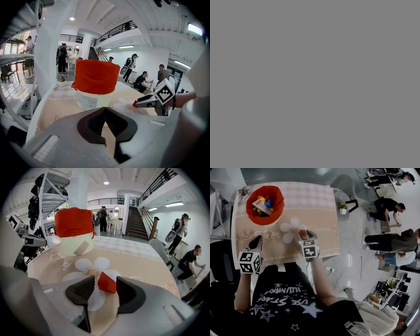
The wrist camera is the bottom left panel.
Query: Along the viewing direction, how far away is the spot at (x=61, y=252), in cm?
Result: 23.5 cm.
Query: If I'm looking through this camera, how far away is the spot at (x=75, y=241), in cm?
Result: 17.6 cm.
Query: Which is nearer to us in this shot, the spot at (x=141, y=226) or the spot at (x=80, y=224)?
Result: The spot at (x=80, y=224).
